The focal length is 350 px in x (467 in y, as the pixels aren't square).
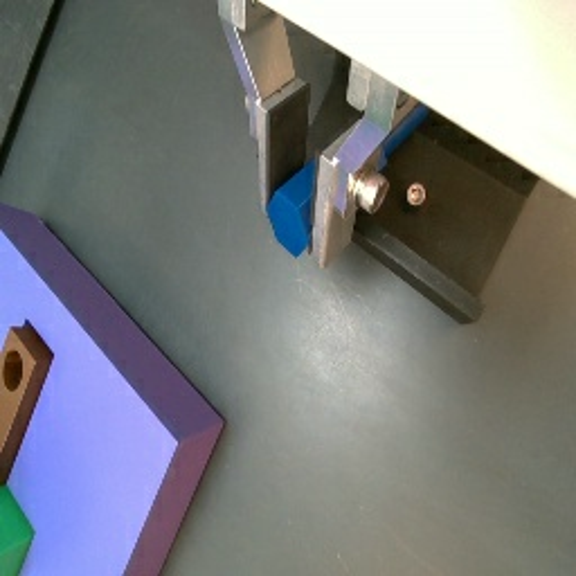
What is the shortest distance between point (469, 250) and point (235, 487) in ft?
0.58

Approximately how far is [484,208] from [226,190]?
0.16m

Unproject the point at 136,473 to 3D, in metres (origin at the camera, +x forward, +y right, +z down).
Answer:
(0.193, -0.080, 0.076)

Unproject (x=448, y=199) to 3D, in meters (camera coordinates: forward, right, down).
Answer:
(0.190, 0.091, -0.037)

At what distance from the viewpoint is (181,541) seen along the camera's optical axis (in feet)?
0.79

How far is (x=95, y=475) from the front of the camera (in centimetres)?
20.3

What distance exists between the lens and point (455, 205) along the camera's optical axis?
7.42 inches

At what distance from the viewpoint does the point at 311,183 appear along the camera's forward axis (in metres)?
0.15

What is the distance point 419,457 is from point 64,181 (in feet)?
1.06

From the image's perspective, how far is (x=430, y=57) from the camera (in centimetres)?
6.6

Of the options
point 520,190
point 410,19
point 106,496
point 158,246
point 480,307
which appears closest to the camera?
point 410,19

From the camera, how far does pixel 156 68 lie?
0.28m

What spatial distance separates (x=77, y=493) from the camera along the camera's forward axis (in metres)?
0.21

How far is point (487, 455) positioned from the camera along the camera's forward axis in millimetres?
181

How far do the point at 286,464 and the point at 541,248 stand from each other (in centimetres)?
16.7

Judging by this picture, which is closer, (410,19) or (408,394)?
(410,19)

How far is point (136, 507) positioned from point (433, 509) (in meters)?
0.16

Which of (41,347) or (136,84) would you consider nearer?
(41,347)

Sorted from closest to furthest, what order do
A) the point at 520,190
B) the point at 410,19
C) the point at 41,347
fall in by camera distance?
1. the point at 410,19
2. the point at 520,190
3. the point at 41,347

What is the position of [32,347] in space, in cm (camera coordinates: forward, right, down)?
(22.0, -15.7, 2.7)

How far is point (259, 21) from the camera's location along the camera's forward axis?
0.12 metres

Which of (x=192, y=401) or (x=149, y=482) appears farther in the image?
(x=192, y=401)

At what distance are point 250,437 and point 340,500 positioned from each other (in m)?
0.06
